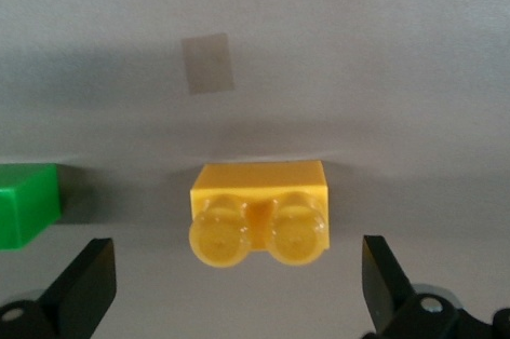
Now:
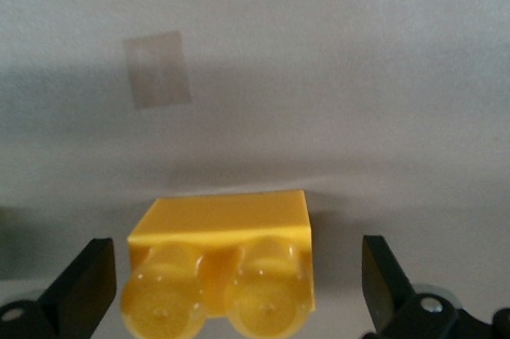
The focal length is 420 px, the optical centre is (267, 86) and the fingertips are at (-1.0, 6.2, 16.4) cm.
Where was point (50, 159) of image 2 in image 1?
[122, 131]
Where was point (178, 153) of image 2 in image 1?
[224, 129]
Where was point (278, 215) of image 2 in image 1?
[301, 177]
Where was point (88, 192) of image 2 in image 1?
[152, 158]
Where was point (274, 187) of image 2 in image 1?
[299, 157]
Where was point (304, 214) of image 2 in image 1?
[321, 177]
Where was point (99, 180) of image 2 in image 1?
[162, 149]
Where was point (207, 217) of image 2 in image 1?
[248, 178]
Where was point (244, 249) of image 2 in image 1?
[277, 201]
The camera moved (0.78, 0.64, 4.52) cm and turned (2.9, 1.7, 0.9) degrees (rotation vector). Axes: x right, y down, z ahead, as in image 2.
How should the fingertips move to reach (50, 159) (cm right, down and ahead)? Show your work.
Match in image 1: (122, 131)
Lens distortion: small
Without the rotation = (122, 131) rotated by (-2.9, -1.7, -0.9) degrees = (108, 156)
Shift in x = 108 - 50 = 58 px
Pixels from centre = 108 - 267 = -159 px
Depth = (focal length * move right - pixels from centre * move ahead) / shift = (420 * 0.78 - (-159) * 4.52) / 58 = (327.6 - (-718.68)) / 58 = 1046.28 / 58 = 18.0 cm
Right of the camera = (x - centre x) * depth / focal length = (50 - 267) * 18.0 / 420 = -9.3 cm
Down from the camera = (y - centre y) * depth / focal length = (159 - 86) * 18.0 / 420 = 3.1 cm
Offset = (right, down, depth) - fingertips = (-9.3, 3.1, 18.0) - (-1.0, 6.2, 16.4) = (-8.3, -3.1, 1.6) cm
Between the fingers? no
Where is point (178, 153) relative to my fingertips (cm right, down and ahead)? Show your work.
Match in image 1: (224, 129)
Lens distortion: small
Without the rotation = (224, 129) rotated by (-2.9, -1.7, -0.9) degrees = (212, 152)
Shift in x = 212 - 178 = 34 px
Pixels from centre = 212 - 267 = -55 px
Depth = (focal length * move right - pixels from centre * move ahead) / shift = (420 * 0.78 - (-55) * 4.52) / 34 = (327.6 - (-248.6)) / 34 = 576.2 / 34 = 16.9 cm
Right of the camera = (x - centre x) * depth / focal length = (178 - 267) * 16.9 / 420 = -3.6 cm
Down from the camera = (y - centre y) * depth / focal length = (153 - 86) * 16.9 / 420 = 2.7 cm
Offset = (right, down, depth) - fingertips = (-3.6, 2.7, 16.9) - (-1.0, 6.2, 16.4) = (-2.6, -3.5, 0.5) cm
Between the fingers? no
